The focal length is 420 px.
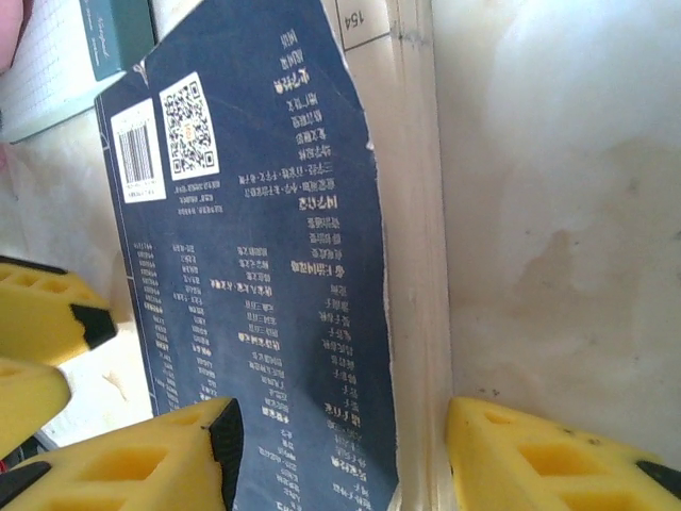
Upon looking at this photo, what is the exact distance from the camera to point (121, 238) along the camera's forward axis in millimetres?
155

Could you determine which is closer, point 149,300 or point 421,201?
point 421,201

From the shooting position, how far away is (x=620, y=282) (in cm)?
7.2

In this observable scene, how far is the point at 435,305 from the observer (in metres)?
0.09

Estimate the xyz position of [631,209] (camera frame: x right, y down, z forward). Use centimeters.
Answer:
(4.9, -0.9, 6.9)

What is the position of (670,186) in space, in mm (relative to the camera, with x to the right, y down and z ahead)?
(52, -12, 66)

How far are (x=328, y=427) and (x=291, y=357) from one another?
0.063 feet

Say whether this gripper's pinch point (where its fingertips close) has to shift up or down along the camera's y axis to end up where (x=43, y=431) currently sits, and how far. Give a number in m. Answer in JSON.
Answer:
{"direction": "down", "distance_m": 0.094}

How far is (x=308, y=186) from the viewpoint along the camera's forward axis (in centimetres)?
9.0

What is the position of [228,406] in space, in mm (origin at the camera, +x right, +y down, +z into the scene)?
(-23, 30, 85)

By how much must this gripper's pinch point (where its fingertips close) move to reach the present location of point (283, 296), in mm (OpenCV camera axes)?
(-14, -26, 8)

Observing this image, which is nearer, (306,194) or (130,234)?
(306,194)

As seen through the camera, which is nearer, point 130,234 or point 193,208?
point 193,208

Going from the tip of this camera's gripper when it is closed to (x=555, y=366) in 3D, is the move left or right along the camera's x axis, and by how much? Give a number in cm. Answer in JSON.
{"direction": "right", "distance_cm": 4.2}

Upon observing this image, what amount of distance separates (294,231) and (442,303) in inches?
1.43

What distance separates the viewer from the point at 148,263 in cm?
14.4

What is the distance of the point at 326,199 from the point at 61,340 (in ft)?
0.52

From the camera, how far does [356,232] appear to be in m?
0.09

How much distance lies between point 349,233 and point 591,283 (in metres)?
0.05

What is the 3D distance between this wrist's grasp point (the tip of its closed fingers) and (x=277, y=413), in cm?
2.7

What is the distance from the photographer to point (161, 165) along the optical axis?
0.410 feet

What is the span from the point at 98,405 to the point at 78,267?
80mm

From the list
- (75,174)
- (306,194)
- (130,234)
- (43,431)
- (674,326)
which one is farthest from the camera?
(43,431)

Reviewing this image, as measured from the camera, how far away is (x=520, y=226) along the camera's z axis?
0.08 meters

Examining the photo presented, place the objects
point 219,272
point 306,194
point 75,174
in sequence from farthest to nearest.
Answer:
point 75,174 → point 219,272 → point 306,194

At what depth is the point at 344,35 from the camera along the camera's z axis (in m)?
0.08

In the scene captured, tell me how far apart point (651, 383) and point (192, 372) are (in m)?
0.12
